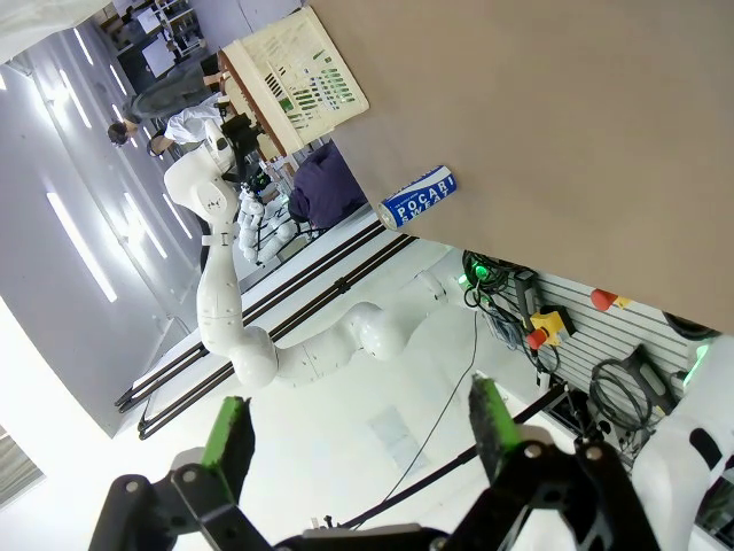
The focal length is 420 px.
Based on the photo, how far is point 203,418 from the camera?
1.605 metres

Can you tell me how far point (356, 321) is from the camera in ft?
3.510

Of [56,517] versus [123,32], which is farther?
[123,32]

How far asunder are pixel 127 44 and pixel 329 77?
8754mm

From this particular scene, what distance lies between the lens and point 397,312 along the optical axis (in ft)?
3.514

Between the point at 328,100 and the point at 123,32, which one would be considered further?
the point at 123,32

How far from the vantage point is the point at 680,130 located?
9.92 inches

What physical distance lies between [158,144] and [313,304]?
2668 millimetres

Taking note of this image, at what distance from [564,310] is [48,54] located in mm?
6983

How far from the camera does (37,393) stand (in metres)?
1.690

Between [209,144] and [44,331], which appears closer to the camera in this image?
[209,144]

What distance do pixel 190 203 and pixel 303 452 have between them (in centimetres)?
98.0

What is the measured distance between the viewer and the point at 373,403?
57.02 inches

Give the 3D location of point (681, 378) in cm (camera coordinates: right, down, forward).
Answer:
(52.0, 15.4, 52.4)

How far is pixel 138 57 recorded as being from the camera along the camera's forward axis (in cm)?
666.2

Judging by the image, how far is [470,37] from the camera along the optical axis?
40.9cm

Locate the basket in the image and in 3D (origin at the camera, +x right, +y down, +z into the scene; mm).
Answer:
[298,74], at (-130, -409, 724)

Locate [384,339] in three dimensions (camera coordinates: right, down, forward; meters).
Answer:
(0.048, 0.137, 1.026)
